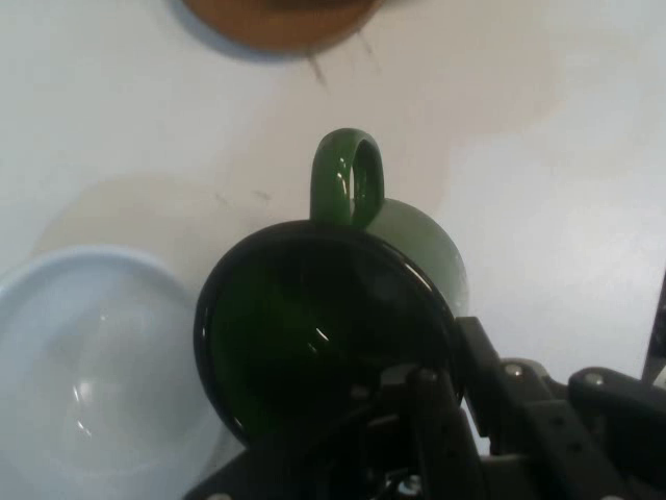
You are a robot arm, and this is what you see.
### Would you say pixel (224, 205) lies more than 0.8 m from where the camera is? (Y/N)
N

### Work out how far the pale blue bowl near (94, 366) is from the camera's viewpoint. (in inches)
14.1 in from the camera.

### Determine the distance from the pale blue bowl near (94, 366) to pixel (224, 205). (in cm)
Estimated: 11.6 cm.

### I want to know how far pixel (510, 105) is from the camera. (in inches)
Close to 14.3 in.

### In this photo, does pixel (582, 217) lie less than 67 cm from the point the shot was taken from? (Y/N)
Y

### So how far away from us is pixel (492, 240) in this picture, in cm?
About 35.7 cm from the camera.

